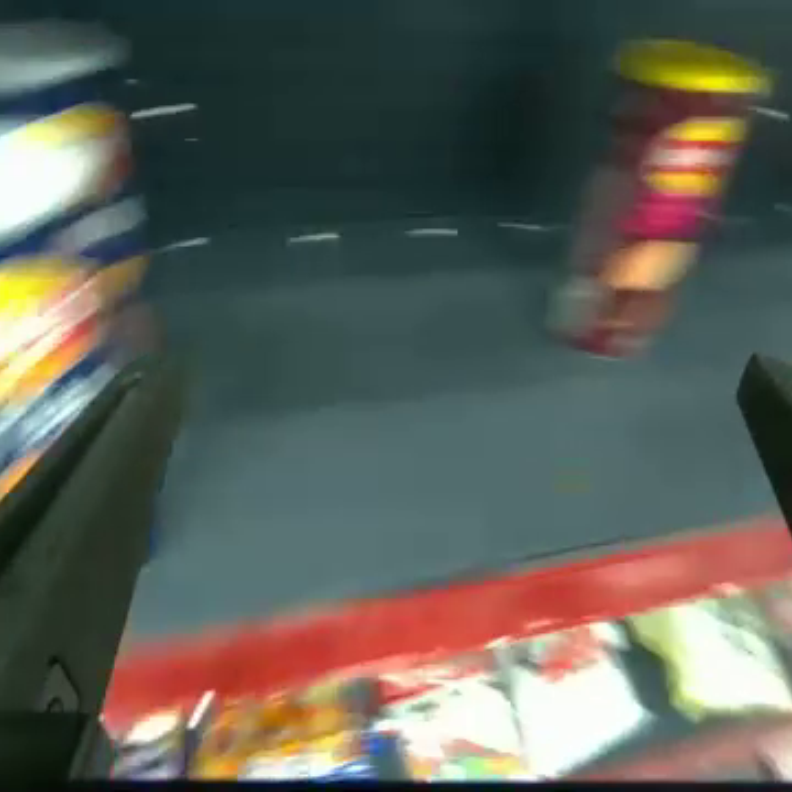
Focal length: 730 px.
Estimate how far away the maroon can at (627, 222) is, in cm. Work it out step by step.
Physical span ≈ 20.8 cm
Opposite edges: (575, 343), (706, 45)
Span in the image = sqrt((706 - 575)^2 + (343 - 45)^2) = 326 px
Depth = focal length * physical span / span in the image = 730 * 20.8 / 326 = 46.6 cm
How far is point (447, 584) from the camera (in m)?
0.376
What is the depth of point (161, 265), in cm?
53.0
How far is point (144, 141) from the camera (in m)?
0.470
